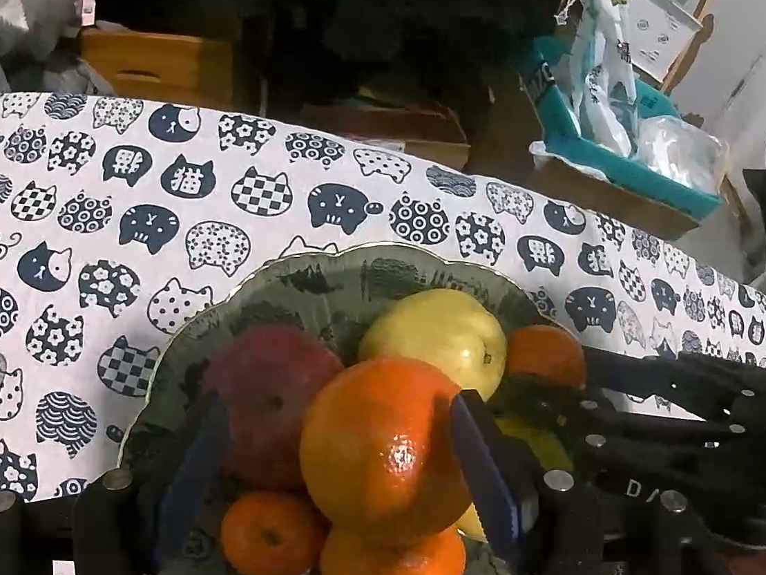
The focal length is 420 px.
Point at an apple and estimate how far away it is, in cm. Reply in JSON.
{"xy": [436, 334], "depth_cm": 17.4}
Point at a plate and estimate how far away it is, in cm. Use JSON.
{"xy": [173, 372], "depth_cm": 17.7}
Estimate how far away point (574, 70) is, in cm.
46.4
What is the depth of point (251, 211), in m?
0.271
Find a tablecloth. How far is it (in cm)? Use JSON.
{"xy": [270, 179], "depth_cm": 27.8}
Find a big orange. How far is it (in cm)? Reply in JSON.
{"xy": [380, 448], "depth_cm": 11.6}
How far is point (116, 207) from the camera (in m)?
0.256
